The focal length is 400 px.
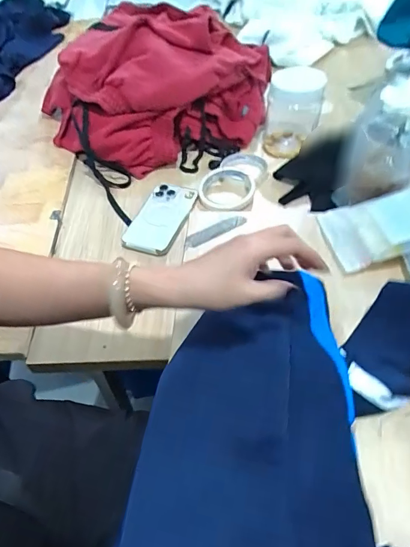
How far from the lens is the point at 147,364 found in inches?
19.72

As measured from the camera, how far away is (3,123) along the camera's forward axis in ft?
2.86

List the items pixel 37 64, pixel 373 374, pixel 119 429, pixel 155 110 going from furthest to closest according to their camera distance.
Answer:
1. pixel 37 64
2. pixel 155 110
3. pixel 119 429
4. pixel 373 374

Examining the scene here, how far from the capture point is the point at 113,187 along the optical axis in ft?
2.37

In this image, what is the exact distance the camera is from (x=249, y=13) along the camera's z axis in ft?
3.86

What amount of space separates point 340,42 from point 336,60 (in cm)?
12.5

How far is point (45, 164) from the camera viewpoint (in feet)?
2.52

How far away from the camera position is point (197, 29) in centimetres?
76.9

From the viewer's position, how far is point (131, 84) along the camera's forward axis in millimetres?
713

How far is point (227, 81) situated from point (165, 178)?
0.682ft

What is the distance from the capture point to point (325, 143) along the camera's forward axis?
0.66 m

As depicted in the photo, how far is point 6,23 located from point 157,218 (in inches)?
30.85

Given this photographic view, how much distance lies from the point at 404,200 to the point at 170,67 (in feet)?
1.46

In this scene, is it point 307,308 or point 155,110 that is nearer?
point 307,308

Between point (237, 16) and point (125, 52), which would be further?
point (237, 16)

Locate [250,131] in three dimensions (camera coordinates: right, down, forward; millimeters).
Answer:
(84, -269, 800)

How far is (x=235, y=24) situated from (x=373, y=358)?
106.3 cm

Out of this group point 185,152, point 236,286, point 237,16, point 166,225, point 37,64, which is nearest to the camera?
point 236,286

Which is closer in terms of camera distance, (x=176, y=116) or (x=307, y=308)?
(x=307, y=308)

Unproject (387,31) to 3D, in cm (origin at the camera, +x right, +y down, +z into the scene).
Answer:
(32.5, -43.1, 79.4)

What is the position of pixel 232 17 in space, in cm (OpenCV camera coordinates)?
(6.8, -69.1, 116.4)

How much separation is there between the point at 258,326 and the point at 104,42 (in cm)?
62.2

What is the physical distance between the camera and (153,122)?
73.0cm
